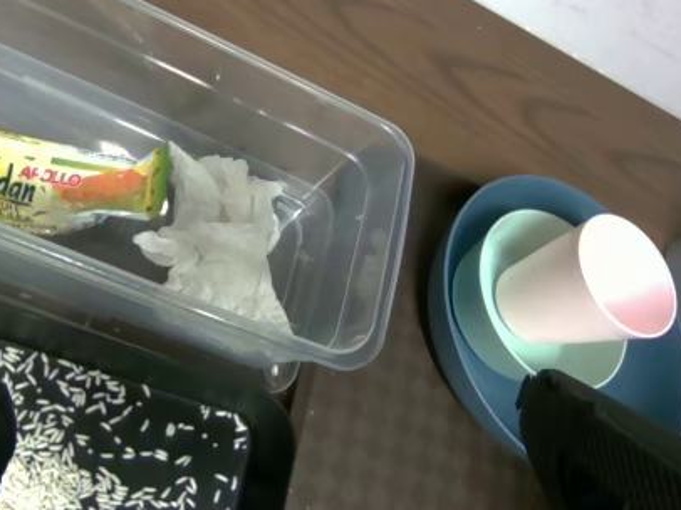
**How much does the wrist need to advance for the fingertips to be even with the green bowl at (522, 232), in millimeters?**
That'd be 254 mm.

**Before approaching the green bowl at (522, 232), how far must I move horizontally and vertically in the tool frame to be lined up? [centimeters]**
The gripper should go 17.6 cm to the right and 10.4 cm down.

